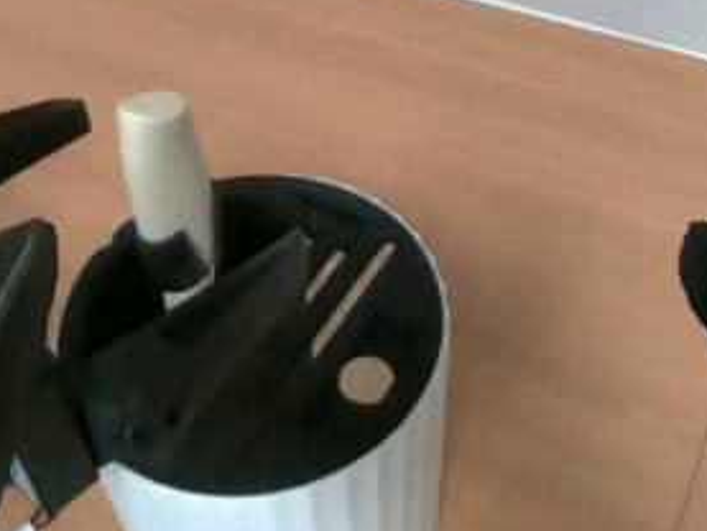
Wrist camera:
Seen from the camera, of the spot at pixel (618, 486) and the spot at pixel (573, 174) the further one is the spot at pixel (573, 174).
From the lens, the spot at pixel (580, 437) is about 489 mm away.
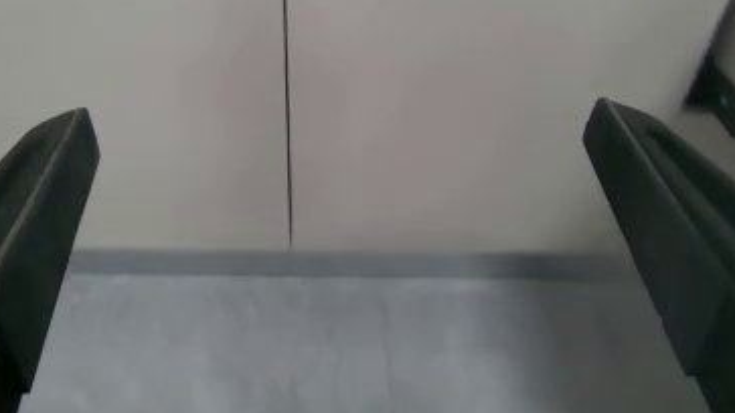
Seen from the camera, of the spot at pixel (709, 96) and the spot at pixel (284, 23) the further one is the spot at pixel (709, 96).
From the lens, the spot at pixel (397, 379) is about 856 mm away.
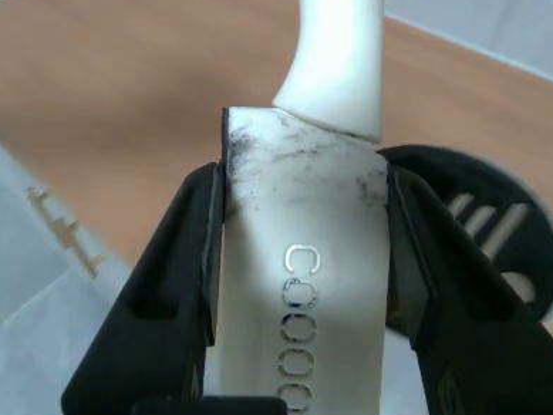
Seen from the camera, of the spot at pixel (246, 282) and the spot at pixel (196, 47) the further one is the spot at pixel (196, 47).
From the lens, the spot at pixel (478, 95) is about 669 mm away.
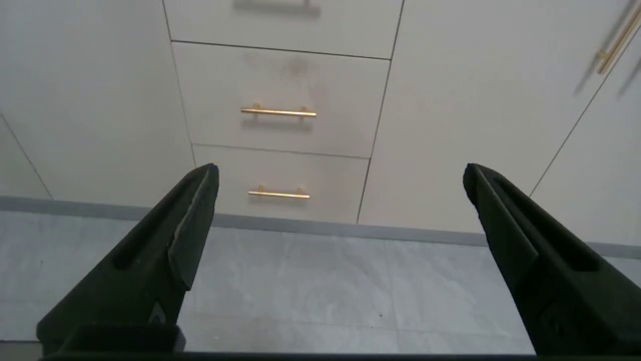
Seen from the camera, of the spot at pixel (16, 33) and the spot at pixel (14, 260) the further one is the spot at pixel (14, 260).
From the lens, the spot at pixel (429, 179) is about 796 mm away.
